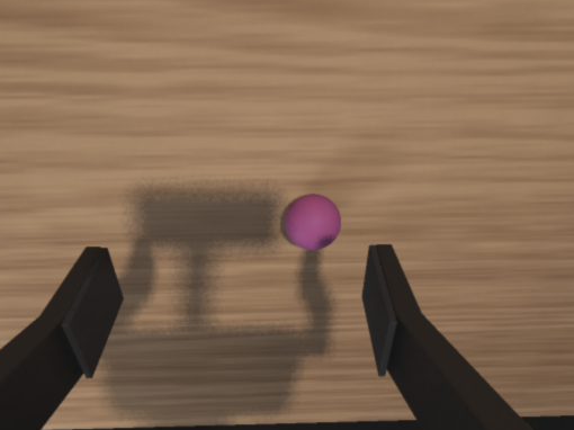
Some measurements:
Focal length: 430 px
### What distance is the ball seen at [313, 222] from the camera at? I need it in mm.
205

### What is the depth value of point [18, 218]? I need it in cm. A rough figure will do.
23

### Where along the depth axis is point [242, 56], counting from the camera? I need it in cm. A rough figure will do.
19

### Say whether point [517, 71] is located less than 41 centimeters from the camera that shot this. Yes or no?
yes

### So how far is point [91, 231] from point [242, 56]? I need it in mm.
126

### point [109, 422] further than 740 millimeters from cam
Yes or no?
no

